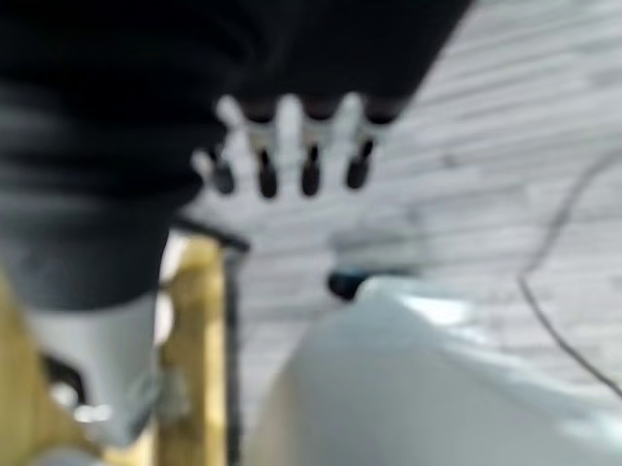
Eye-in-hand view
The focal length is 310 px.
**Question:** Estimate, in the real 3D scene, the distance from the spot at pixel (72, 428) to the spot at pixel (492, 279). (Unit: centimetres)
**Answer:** 71.4

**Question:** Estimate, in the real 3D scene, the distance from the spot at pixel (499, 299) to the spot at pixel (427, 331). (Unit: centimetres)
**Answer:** 49.6

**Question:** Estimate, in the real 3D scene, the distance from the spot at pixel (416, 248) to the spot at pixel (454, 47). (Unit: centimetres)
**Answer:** 44.4

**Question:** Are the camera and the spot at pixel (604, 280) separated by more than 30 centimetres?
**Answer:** Yes.

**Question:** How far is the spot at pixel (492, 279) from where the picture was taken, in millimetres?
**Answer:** 558

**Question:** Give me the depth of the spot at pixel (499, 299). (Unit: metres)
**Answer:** 0.548

